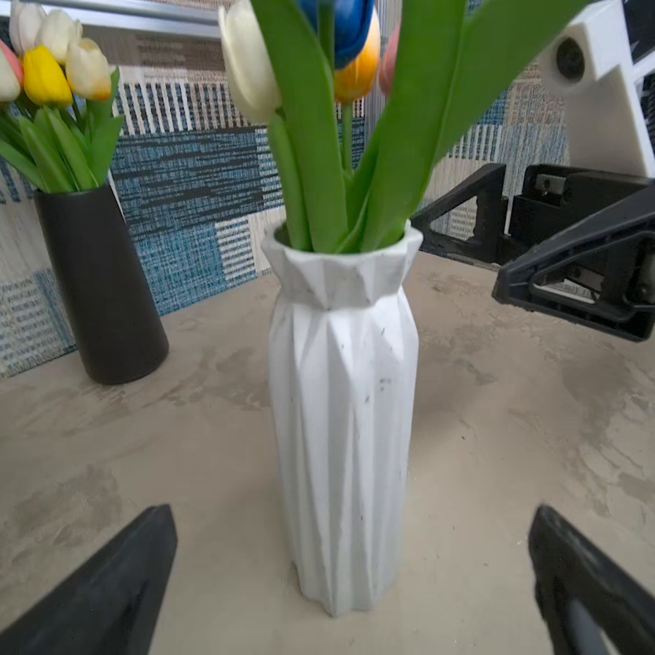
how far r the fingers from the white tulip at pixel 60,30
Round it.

about 18 inches

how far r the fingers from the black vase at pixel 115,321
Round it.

about 17 inches

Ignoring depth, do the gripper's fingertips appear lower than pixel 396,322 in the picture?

yes

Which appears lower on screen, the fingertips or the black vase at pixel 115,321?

the fingertips

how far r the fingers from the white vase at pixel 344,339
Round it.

about 3 inches

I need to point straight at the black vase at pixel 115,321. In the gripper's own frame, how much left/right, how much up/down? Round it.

left 10 inches, then down 4 inches

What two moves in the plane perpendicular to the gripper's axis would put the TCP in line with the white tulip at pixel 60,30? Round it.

left 10 inches, then up 6 inches

